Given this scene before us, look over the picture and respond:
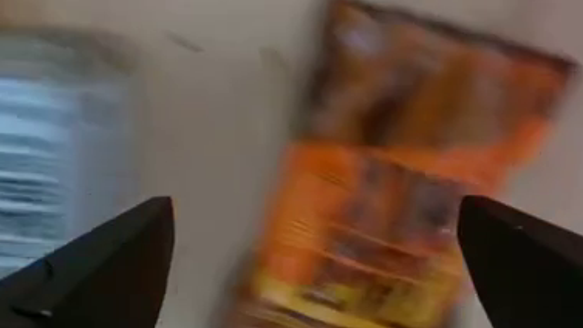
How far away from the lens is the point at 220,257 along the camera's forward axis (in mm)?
162

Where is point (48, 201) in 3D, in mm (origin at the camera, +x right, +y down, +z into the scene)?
(-57, 9, 115)

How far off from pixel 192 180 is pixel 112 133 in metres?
0.030

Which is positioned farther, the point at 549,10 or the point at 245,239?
the point at 245,239

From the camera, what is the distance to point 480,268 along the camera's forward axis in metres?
0.101

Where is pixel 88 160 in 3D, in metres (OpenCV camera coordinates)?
(-0.051, -0.001, 0.123)

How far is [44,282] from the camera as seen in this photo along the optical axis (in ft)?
0.217

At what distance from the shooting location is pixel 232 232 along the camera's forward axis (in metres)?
0.160

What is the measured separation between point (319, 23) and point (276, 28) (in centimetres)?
1.2

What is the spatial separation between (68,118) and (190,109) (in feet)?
0.140

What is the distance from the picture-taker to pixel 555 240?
83 millimetres

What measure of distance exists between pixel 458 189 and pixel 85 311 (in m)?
0.115

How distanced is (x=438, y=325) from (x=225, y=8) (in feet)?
0.390

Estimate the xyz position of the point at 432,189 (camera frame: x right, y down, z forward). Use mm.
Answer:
(42, 7, 152)

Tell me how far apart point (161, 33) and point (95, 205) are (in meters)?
0.053

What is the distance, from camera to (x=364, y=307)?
16.3 centimetres

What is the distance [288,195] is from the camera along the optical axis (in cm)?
15.5

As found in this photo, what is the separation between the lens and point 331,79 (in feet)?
0.476

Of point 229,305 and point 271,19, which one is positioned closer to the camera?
point 271,19

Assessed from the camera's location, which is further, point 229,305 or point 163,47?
point 229,305

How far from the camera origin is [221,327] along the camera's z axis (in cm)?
16.9
